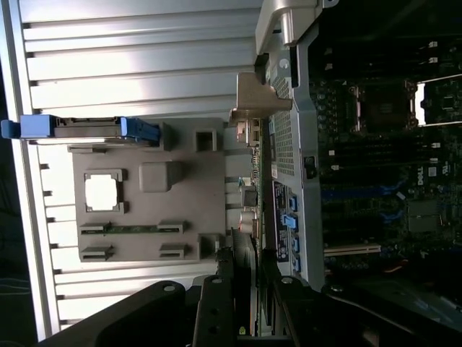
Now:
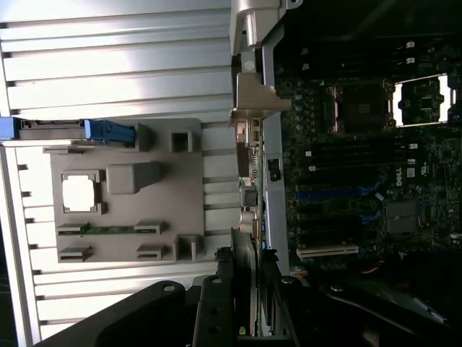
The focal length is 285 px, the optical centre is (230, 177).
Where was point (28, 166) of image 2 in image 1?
[49, 165]
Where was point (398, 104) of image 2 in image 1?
[421, 103]
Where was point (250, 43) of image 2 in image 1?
[285, 42]
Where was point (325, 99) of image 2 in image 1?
[347, 99]
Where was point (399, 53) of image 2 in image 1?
[421, 53]
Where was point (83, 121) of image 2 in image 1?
[119, 118]
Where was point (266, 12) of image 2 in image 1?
[302, 11]
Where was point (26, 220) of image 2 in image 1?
[47, 219]
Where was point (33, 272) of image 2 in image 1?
[54, 271]
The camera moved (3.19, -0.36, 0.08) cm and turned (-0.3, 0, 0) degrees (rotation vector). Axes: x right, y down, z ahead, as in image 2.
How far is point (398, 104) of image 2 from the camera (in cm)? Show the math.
Same point in image 1: (421, 103)
Lens distortion: small
Corrected for the turn = (421, 103) rotated by (0.3, 0, 0) degrees = (421, 101)
Shift in x = 421 - 398 = 23 px
Pixels from centre = 421 - 230 = 191 px
Depth = (focal length × move right - pixels from centre × move ahead) / shift = (285 × 3.19 - 191 × 0.08) / 23 = (909.15 - 15.28) / 23 = 893.87 / 23 = 38.9 cm
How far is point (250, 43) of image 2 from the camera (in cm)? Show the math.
Same point in image 1: (285, 42)
Lens distortion: small
Corrected for the turn = (285, 42) rotated by (0.3, 0, 0) degrees = (285, 40)
Shift in x = 285 - 250 = 35 px
Pixels from centre = 285 - 230 = 55 px
Depth = (focal length × move right - pixels from centre × move ahead) / shift = (285 × 3.19 - 55 × 0.08) / 35 = (909.15 - 4.4) / 35 = 904.75 / 35 = 25.9 cm
